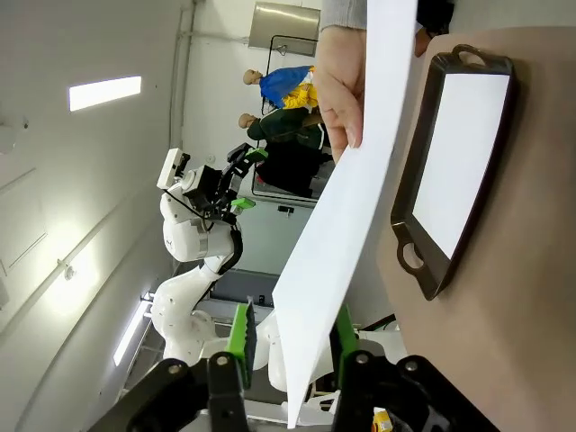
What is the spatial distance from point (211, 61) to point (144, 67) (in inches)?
43.25

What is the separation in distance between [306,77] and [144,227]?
2.542 m

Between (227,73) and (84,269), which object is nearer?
(84,269)

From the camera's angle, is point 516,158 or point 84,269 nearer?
point 516,158

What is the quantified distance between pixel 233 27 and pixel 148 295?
3.669 metres

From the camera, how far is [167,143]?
3.979 metres

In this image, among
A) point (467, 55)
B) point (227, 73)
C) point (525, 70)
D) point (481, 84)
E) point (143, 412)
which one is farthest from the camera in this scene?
point (227, 73)

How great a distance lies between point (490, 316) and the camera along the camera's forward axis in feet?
1.160

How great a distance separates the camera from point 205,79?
3935mm

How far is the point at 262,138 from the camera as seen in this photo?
352.9 centimetres

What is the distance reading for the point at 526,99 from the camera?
1.014 ft

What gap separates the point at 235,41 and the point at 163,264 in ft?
10.501

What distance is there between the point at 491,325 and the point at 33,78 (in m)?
2.598

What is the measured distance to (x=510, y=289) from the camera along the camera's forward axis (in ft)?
1.061

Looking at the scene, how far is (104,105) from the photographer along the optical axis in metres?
2.483

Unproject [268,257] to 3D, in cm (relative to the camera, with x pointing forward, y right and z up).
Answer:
(488.0, -32.5, -47.5)

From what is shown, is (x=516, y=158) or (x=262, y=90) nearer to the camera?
(x=516, y=158)

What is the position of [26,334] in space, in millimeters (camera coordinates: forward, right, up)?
(1709, -1924, -788)

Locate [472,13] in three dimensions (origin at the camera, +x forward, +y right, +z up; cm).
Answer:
(166.3, 127.9, 148.7)

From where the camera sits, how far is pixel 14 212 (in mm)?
1616

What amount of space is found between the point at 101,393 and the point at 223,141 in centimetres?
350.7

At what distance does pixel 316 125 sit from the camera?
345.8 cm

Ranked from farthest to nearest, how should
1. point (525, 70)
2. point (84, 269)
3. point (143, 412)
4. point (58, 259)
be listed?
point (84, 269) → point (58, 259) → point (525, 70) → point (143, 412)
